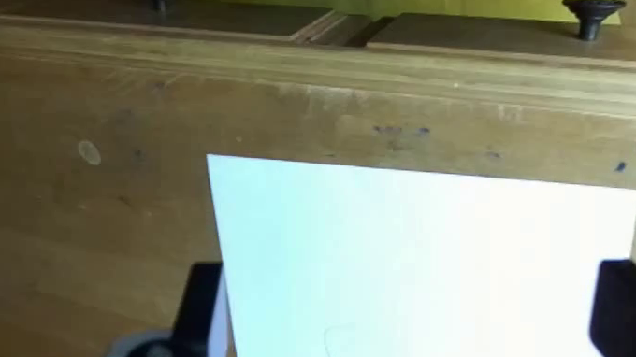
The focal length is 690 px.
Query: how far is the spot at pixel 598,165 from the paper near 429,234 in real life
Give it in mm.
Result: 87
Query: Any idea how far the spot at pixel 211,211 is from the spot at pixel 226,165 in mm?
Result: 35
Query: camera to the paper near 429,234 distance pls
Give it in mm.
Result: 354
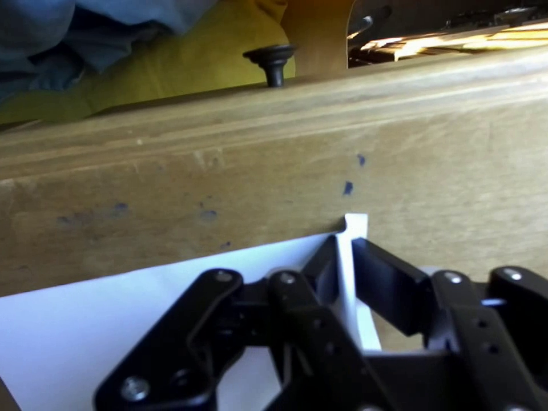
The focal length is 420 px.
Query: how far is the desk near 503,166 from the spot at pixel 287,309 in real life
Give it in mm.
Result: 102
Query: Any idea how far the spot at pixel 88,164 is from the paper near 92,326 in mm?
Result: 75
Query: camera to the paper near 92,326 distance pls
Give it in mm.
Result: 182
